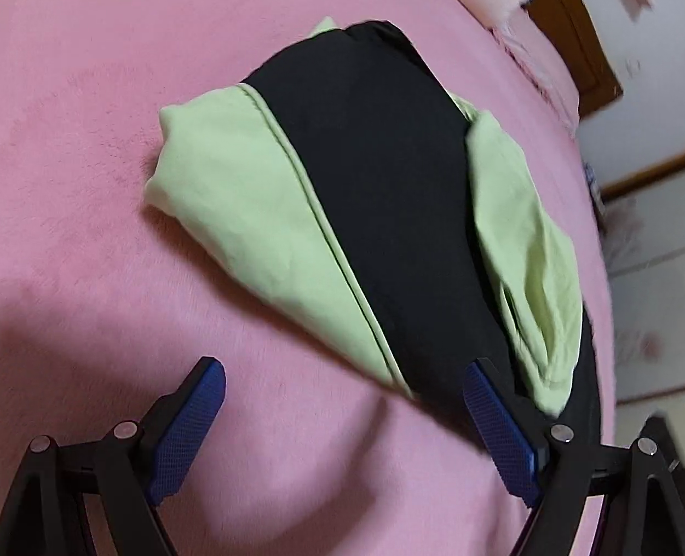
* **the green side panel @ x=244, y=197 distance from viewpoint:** 0.11 m
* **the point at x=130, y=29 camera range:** 0.12 m
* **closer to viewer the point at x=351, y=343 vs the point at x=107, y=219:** The point at x=107, y=219
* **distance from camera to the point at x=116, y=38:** 0.12 m
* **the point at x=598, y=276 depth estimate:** 0.67 m
